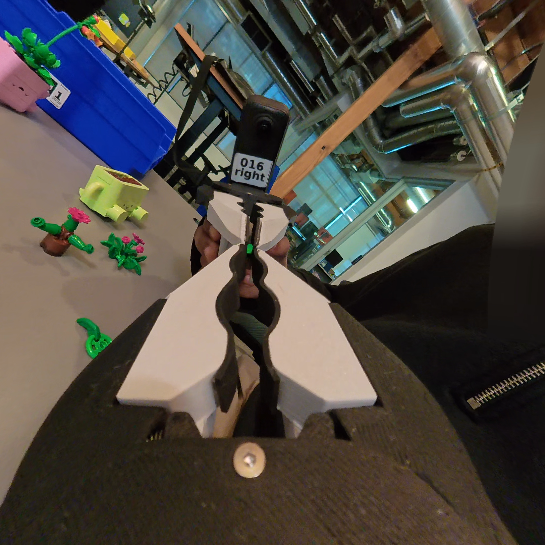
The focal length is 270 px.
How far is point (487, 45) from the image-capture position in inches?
89.95

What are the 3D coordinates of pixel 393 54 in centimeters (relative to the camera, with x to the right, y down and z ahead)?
(142.7, -258.8, 336.1)

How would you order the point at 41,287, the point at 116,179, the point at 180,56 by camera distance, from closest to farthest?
1. the point at 41,287
2. the point at 116,179
3. the point at 180,56

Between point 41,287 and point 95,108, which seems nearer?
point 41,287

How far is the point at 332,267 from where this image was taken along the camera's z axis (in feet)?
15.461

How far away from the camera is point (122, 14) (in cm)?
385.8

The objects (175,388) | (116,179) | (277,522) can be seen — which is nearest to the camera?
(277,522)

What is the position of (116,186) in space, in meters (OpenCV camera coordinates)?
(-0.160, -0.088, 0.267)

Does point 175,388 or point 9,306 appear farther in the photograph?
point 9,306

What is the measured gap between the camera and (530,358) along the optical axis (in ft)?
0.635

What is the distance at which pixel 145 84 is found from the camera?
4.050 m

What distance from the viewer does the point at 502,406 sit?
0.185 metres

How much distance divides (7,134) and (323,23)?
4.984 meters

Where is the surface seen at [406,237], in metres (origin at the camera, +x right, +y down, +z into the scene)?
(1.438, -0.375, 3.050)

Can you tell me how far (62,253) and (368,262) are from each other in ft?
10.531

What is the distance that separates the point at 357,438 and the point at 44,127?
18.15 inches

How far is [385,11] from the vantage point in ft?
8.015

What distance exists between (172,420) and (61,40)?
1.569 feet

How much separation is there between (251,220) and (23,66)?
0.974 ft

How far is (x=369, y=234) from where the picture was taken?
461.2 centimetres

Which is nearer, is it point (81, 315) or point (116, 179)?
point (81, 315)

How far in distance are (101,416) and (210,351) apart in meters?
0.029

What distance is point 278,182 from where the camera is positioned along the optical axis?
283.4cm
